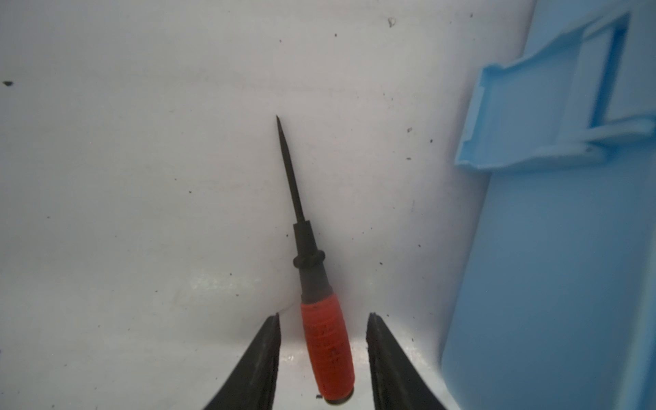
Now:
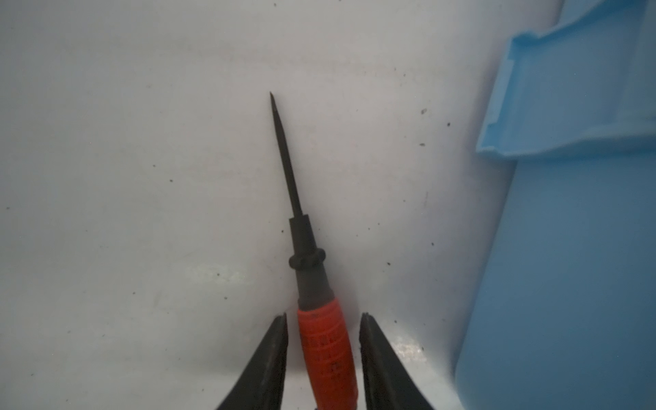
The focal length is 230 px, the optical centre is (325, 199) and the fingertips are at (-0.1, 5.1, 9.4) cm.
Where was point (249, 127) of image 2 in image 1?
[258, 145]
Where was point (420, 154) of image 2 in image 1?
[406, 167]
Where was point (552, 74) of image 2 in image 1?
[514, 101]
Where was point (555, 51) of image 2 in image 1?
[516, 81]
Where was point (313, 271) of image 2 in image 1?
[314, 269]
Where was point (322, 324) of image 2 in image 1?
[322, 315]
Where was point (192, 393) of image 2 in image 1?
[205, 372]
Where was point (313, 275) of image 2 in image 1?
[314, 273]
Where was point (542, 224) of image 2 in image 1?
[508, 226]
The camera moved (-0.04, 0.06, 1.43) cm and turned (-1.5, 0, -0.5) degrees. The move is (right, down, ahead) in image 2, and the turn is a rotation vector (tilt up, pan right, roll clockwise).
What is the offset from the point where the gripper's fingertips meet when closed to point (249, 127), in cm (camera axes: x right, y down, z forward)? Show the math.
In image 1: (258, 145)
Lens distortion: small
Without the rotation = (258, 145) rotated by (1.5, 0, 0.5) degrees = (258, 138)
Shift in y = 138 - 127 = 11 px
Pixels from centre = 138 - 199 = -61 px
Depth = (focal length * move down - pixels from centre * move ahead) / shift = (230 * 0.06 - (-61) * 1.43) / 11 = (13.8 - (-87.23)) / 11 = 101.03 / 11 = 9.2 cm
Right of the camera ~ -3.0 cm
Down from the camera ~ -2.7 cm
From the fingertips = (right, down, depth) - fingertips = (-3.0, -2.7, 9.2) - (-0.1, 5.1, 9.4) = (-2.9, -7.8, -0.2) cm
Between the fingers? no
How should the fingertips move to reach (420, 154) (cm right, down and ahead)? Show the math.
In image 1: (406, 167)
Lens distortion: small
Without the rotation = (406, 167) rotated by (1.5, 0, 0.5) degrees = (407, 162)
Shift in x = 407 - 420 = -13 px
Pixels from centre = 407 - 325 = 82 px
Depth = (focal length * move right - pixels from centre * move ahead) / shift = (230 * (-0.04) - 82 * 1.43) / (-13) = (-9.2 - 117.26) / (-13) = -126.46 / (-13) = 9.7 cm
Right of the camera ~ 4.0 cm
Down from the camera ~ -1.7 cm
From the fingertips = (right, down, depth) - fingertips = (4.0, -1.7, 9.7) - (-0.1, 5.1, 9.4) = (4.1, -6.8, 0.3) cm
Between the fingers? no
